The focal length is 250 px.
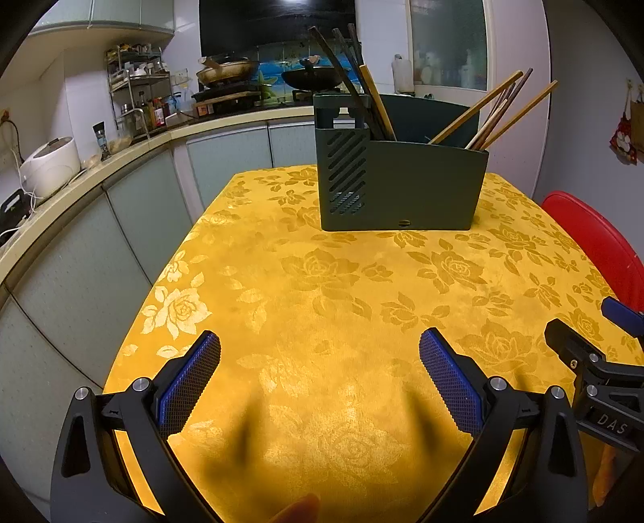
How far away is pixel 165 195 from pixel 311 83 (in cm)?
78.5

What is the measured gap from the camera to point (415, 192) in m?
0.267

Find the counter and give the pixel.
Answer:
(155, 142)

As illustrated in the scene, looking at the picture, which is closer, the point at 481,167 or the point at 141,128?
the point at 481,167

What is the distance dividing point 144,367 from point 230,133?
93.5 cm

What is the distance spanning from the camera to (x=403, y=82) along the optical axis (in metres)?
1.038

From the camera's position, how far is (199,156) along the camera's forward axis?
0.890m

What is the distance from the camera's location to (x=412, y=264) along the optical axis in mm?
252

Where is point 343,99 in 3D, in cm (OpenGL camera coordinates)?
(2.3, 16.0, -20.1)

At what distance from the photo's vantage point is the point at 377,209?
0.286 m

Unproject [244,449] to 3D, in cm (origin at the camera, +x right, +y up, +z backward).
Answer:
(-4.8, -11.9, -12.1)

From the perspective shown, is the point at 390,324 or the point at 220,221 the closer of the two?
the point at 390,324

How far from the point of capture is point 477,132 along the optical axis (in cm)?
23.5

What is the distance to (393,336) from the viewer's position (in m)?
0.186

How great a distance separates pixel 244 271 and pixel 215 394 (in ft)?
0.447

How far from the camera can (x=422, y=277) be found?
23.5 cm

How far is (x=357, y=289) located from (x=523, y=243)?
27.0cm

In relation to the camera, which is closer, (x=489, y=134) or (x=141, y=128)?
(x=489, y=134)

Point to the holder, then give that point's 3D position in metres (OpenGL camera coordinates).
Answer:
(403, 181), at (0.094, 0.094, -0.258)
